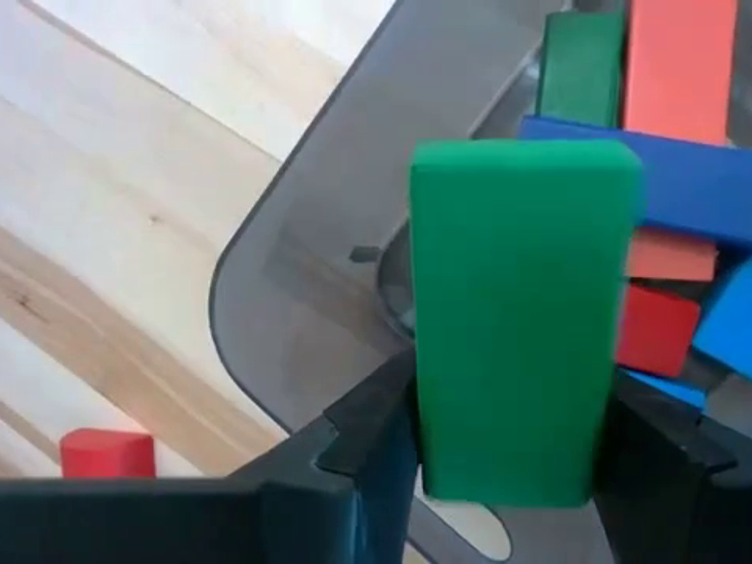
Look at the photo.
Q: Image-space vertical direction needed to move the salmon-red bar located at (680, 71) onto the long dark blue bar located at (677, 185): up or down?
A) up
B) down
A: B
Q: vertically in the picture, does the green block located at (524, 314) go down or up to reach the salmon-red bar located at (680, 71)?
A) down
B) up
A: B
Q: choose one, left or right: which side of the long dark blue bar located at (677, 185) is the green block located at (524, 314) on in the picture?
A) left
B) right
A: A
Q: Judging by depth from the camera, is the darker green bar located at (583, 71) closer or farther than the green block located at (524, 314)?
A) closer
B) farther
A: B
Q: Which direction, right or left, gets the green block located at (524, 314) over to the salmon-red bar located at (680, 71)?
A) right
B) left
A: A
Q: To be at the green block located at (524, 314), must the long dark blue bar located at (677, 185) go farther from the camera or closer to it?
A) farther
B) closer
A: B
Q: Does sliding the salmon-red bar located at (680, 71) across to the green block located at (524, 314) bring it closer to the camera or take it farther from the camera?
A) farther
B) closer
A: B
